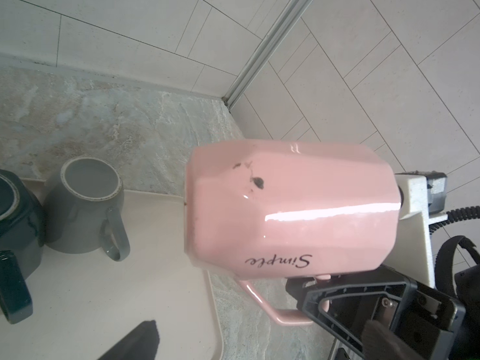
With respect to the pink mug at <293, 208>, the grey mug at <84, 191> is positioned to the left in the frame.
The vertical direction in the image that takes the gripper away from the pink mug at <293, 208> is down.
the pink mug at <293, 208> is the destination; in depth from the camera, the grey mug at <84, 191> goes closer
